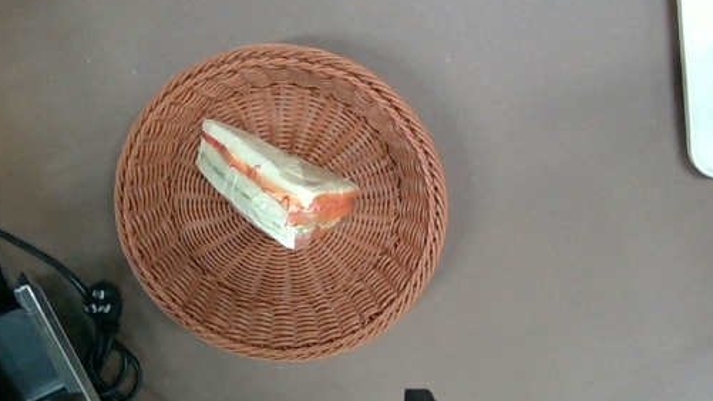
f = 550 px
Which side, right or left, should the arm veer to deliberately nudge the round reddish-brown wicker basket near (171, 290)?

left

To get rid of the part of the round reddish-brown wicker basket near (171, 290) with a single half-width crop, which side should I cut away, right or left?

left

